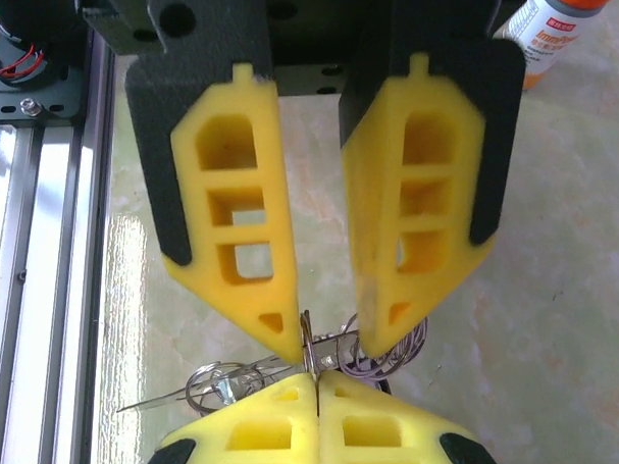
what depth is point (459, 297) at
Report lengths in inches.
11.6 in

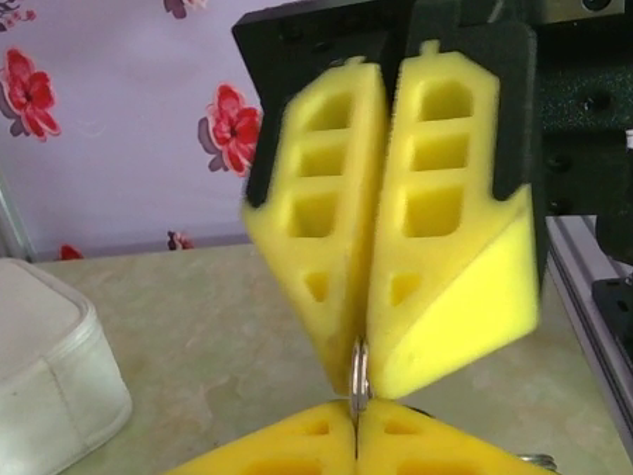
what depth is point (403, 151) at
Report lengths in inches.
4.0 in

